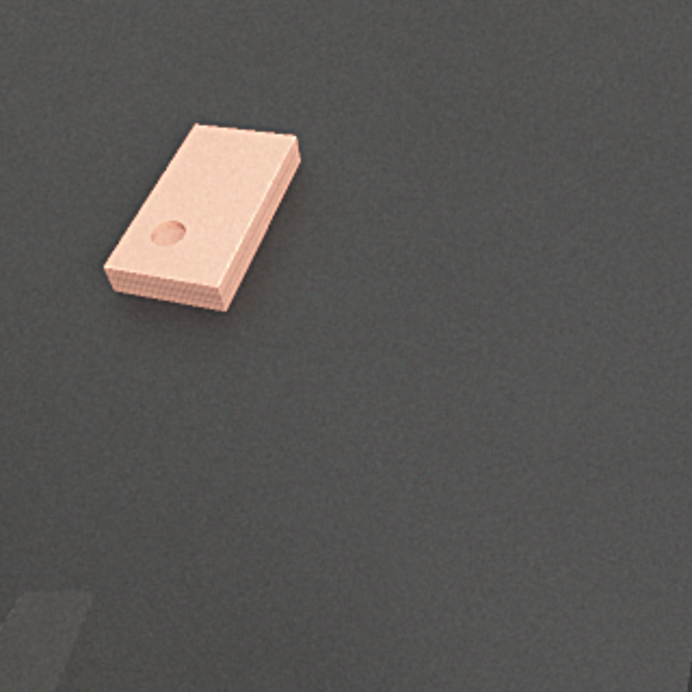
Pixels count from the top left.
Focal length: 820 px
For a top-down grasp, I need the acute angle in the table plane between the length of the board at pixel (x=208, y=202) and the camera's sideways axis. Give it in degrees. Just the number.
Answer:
73
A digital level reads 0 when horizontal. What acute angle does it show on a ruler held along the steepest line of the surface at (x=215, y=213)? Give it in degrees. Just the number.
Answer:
0
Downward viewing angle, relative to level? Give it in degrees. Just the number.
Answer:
53
